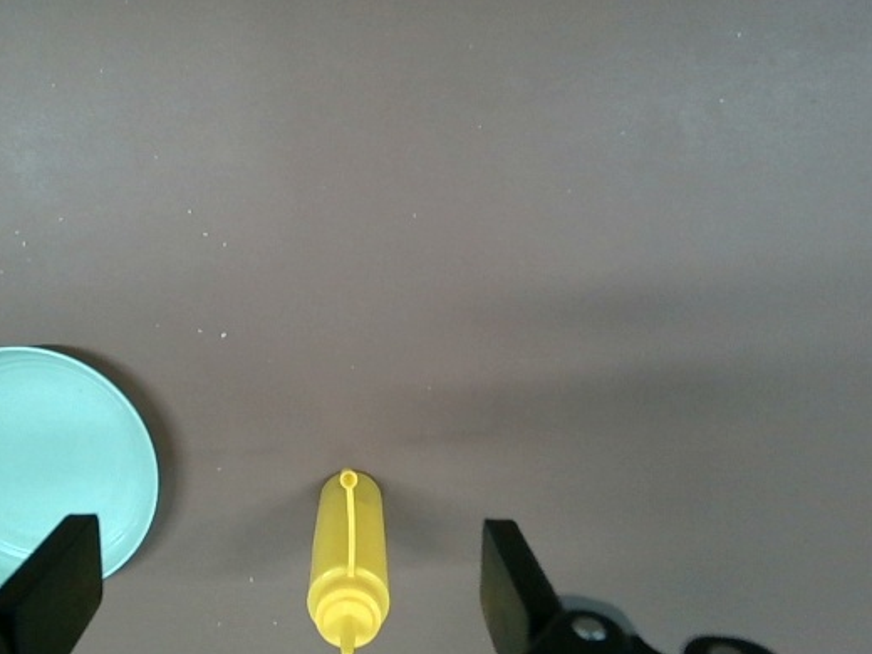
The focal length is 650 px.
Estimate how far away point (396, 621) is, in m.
0.525
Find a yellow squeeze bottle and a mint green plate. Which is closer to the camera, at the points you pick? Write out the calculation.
Yellow squeeze bottle: pixel (349, 577), depth ≈ 38.0 cm
Mint green plate: pixel (22, 440), depth ≈ 50.3 cm
Compare the depths: 38.0 < 50.3
Closer to the camera: yellow squeeze bottle
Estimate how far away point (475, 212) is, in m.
0.475
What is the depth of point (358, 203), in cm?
47.7
